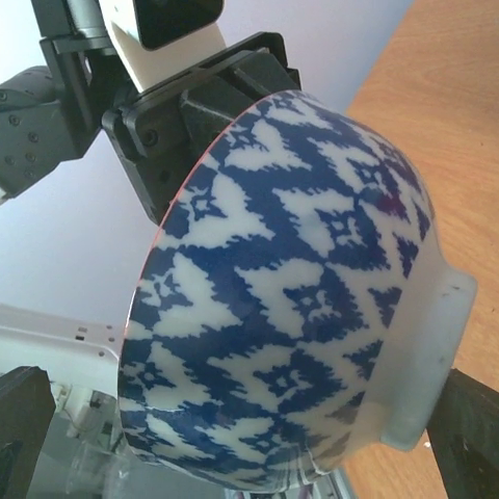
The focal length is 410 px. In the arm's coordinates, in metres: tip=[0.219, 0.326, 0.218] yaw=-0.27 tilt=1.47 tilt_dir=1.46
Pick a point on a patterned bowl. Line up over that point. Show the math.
Patterned bowl: pixel (300, 303)
Going straight down, the gripper lands: right of the image
Offset right in the image ~ 0.033 m, after correcting for the viewing angle (in raw pixels, the point is left of the landing spot)
Offset up in the image ~ -0.003 m
Image right, in the arm's axes = (cos(yaw), sin(yaw)) = (cos(-0.27), sin(-0.27)) = (0.964, -0.267)
Image up, in the arm's axes = (-sin(yaw), cos(yaw)) = (0.267, 0.964)
Move = offset right * image right + offset up * image up = 0.033 * (0.964, -0.267) + (-0.003) * (0.267, 0.964) = (0.031, -0.012) m
New position = tip + move = (0.219, 0.326) + (0.031, -0.012) = (0.250, 0.314) m
Distance to move = sqrt(0.031**2 + (-0.012)**2) = 0.033 m
Already lined up (within 0.02 m)? 0.033 >= 0.02, so no
